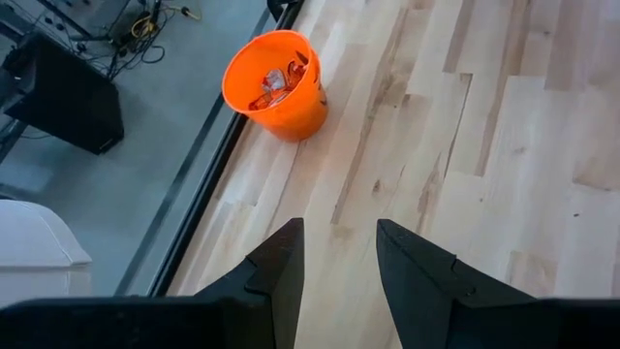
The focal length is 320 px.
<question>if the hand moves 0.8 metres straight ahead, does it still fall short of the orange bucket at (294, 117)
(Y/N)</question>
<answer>N</answer>
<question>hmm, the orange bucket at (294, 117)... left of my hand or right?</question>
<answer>left</answer>
